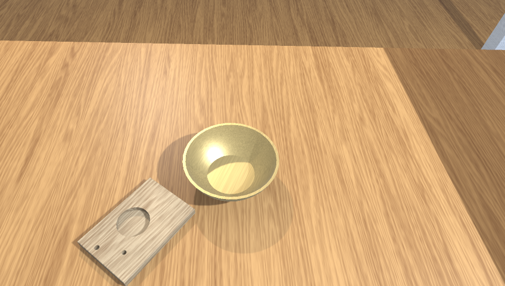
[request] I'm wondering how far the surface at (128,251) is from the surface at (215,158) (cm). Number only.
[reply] 14.4
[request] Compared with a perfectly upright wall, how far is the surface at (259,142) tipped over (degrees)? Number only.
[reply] 26
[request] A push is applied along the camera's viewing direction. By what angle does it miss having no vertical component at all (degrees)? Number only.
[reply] 49
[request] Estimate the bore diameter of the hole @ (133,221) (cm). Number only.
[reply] 3.4
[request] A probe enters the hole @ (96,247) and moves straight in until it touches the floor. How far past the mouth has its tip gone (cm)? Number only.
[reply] 0.6
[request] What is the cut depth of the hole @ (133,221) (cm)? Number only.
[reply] 0.6
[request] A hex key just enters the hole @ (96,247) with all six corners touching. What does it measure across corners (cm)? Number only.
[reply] 0.5
